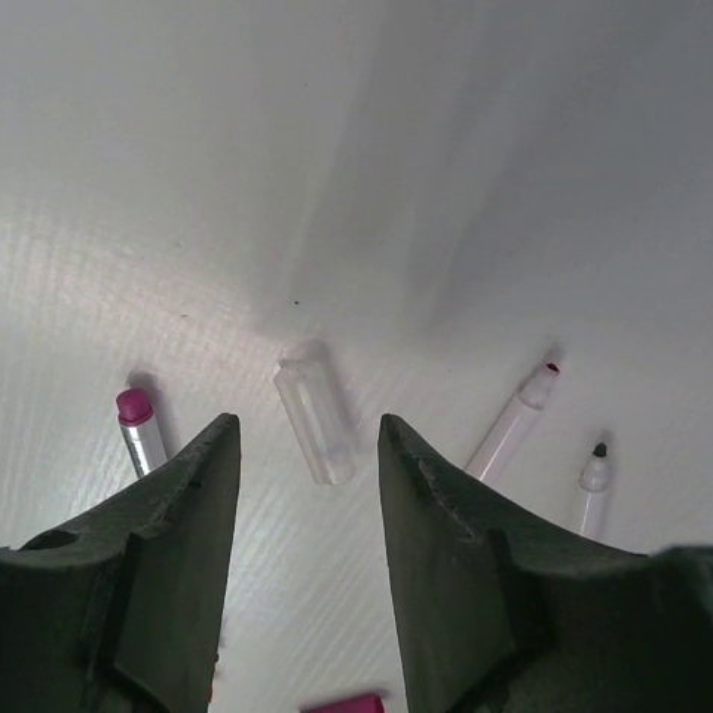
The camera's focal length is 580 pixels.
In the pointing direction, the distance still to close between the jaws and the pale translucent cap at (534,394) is 1.6 centimetres.
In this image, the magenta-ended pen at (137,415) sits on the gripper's left.
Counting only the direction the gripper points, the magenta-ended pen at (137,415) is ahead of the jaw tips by 1.6 centimetres.
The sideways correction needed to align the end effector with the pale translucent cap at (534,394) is 6.6 centimetres to the right.
